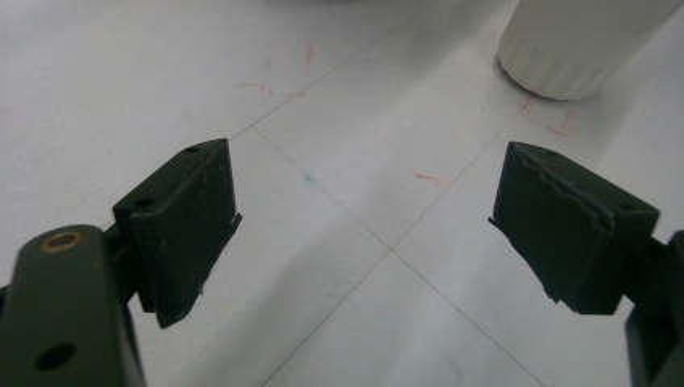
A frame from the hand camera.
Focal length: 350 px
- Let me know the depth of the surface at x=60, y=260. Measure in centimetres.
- 6.3cm.
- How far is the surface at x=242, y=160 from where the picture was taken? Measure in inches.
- 6.6in.
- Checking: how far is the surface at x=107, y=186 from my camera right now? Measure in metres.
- 0.155m.
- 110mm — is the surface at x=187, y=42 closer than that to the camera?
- No.
